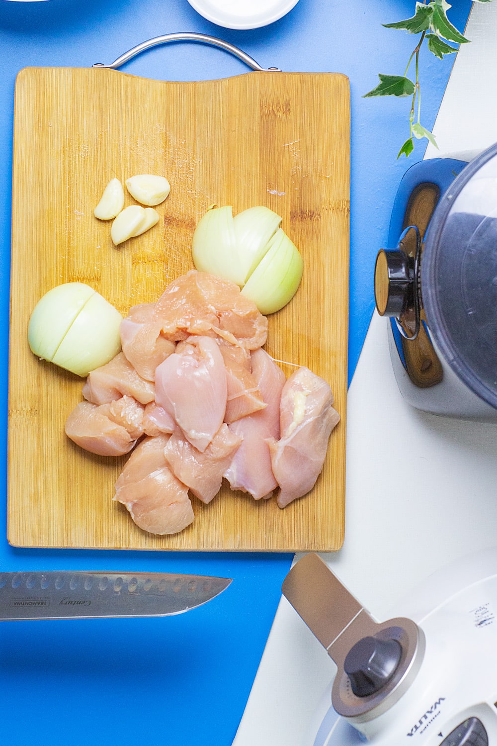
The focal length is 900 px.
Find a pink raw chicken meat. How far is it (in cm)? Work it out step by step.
Location: (258, 432)
Endpoints: (249, 492), (266, 352)
Span in the image = √((266 - 249)² + (492 - 352)²) = 141 px
Real span ≈ 10.6 cm
Depth = focal length · real span / span in the image = 900 · 10.6 / 141 = 67.7 cm
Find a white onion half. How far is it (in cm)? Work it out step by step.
Location: (249, 254)
Endpoints: (201, 219), (295, 290)
Span in the image = √((295 - 201)² + (290 - 219)²) = 118 px
Real span ≈ 8.8 cm
Depth = focal length · real span / span in the image = 900 · 8.8 / 118 = 67.1 cm
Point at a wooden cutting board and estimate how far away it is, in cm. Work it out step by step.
Location: (71, 243)
Endpoints: (138, 545), (194, 83)
Span in the image = √((194 - 138)² + (545 - 83)²) = 465 px
Real span ≈ 35.5 cm
Depth = focal length · real span / span in the image = 900 · 35.5 / 465 = 68.7 cm
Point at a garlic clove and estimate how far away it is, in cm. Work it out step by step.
Location: (148, 189)
Endpoints: (126, 185), (169, 192)
Span in the image = √((169 - 126)² + (192 - 185)²) = 44 px
Real span ≈ 3.3 cm
Depth = focal length · real span / span in the image = 900 · 3.3 / 44 = 67.5 cm
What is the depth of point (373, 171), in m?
0.705
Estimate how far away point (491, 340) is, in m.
0.545
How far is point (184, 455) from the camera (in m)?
0.665
